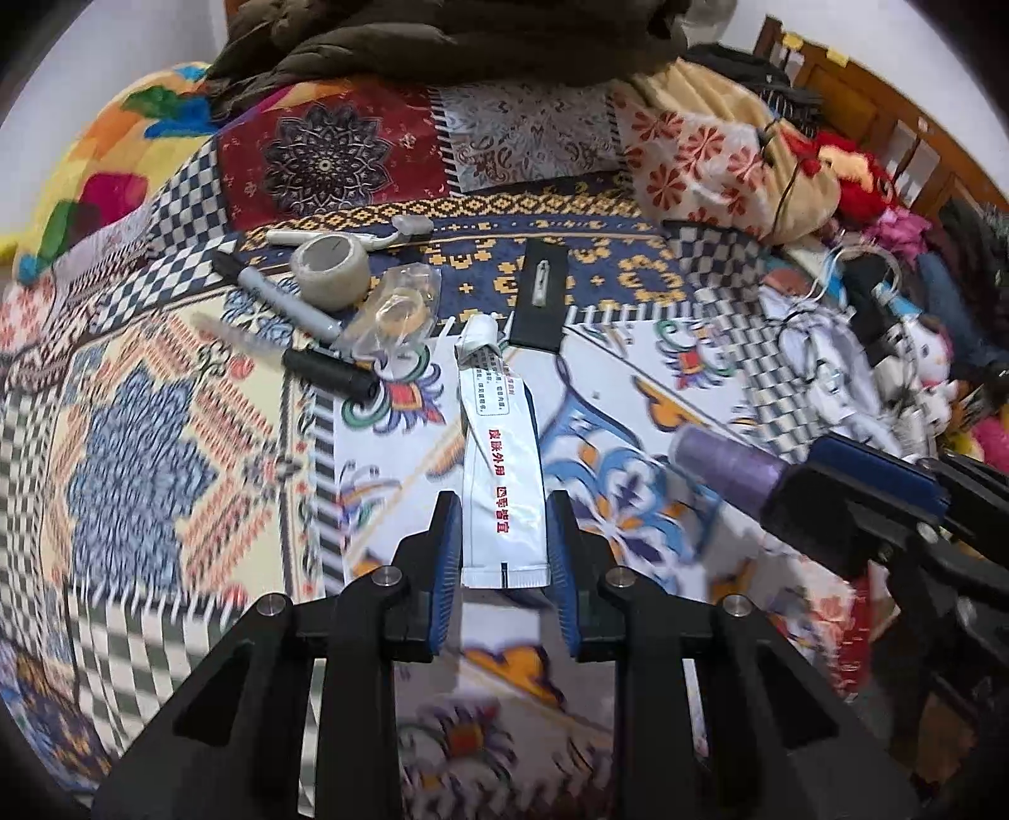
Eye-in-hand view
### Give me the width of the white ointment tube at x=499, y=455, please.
25 millimetres.

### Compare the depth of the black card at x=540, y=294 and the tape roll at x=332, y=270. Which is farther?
The black card.

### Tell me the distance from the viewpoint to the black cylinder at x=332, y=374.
154 millimetres.

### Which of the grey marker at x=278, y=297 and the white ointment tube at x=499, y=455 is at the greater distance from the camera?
The grey marker.

